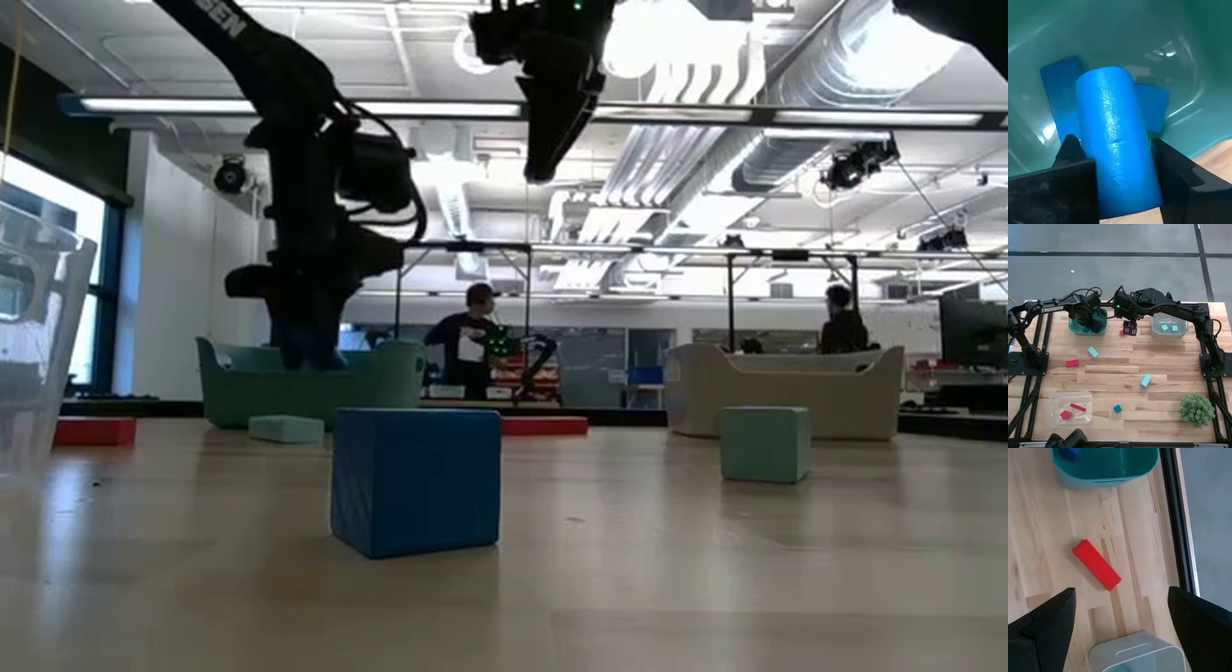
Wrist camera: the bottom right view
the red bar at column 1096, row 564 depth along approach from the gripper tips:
21 centimetres
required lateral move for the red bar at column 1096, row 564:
left
